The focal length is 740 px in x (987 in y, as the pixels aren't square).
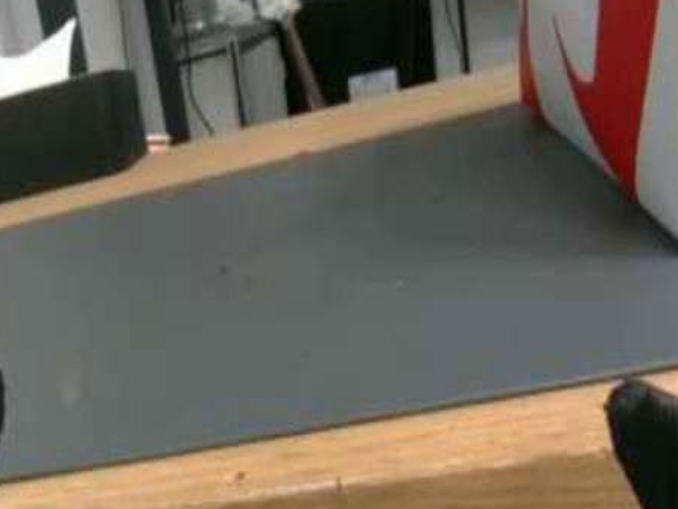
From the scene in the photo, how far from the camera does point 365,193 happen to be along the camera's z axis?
42.7 centimetres

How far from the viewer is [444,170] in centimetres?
43.6

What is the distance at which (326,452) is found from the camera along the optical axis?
0.195 meters

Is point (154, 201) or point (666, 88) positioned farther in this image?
point (154, 201)

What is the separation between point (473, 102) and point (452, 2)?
7.081ft

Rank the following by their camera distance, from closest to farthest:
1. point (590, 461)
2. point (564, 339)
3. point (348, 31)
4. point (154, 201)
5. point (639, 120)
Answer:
point (590, 461) → point (564, 339) → point (639, 120) → point (154, 201) → point (348, 31)

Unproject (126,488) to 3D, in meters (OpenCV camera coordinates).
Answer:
(-0.059, 0.049, 0.195)

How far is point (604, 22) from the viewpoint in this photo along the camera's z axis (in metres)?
0.317

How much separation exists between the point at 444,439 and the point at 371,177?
0.273 m

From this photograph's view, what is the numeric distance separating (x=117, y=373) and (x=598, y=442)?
16.5 cm

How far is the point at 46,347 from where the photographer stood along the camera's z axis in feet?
0.991

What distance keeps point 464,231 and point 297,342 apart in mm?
105

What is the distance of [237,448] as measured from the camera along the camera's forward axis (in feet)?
0.671

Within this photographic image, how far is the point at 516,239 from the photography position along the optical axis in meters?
0.312

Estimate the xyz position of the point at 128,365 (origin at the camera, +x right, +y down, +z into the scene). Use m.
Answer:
(-0.079, 0.031, 0.267)

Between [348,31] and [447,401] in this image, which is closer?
[447,401]

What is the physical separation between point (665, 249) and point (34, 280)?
12.37 inches

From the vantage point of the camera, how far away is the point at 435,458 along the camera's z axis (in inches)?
7.23

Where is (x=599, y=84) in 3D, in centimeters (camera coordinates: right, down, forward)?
(10.7, -5.2, 33.0)

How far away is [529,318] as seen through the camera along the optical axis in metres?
0.242

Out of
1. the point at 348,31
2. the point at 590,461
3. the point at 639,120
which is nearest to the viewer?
the point at 590,461

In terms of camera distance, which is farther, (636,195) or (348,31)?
(348,31)

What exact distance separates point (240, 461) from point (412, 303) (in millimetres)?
95
